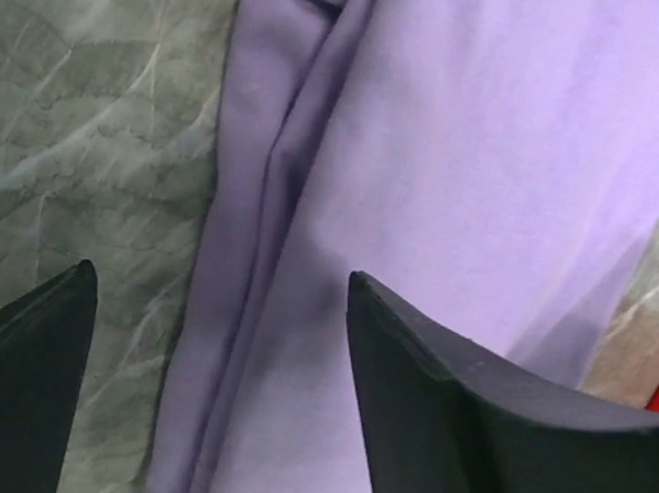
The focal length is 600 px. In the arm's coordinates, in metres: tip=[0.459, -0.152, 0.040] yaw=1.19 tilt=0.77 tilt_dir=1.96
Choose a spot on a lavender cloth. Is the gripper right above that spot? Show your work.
Lavender cloth: pixel (469, 109)
Where the gripper would land: (173, 247)
Gap right in the picture ≈ 0.070 m
Gap up in the picture ≈ 0.039 m
Picture right, in the arm's axes = (cos(yaw), sin(yaw)) = (cos(1.19), sin(1.19)) = (0.372, 0.928)
Picture up, in the arm's axes = (-sin(yaw), cos(yaw)) = (-0.928, 0.372)
Move = gap right · picture right + gap up · picture up = 0.070 · (0.372, 0.928) + 0.039 · (-0.928, 0.372) = (-0.010, 0.079) m
Target = tip + move = (0.459, -0.152) + (-0.010, 0.079) = (0.449, -0.073) m
Length of the move = √((-0.010)² + 0.079²) = 0.080 m
Lined up (within 0.02 m)? 0.080 ≥ 0.02, so no
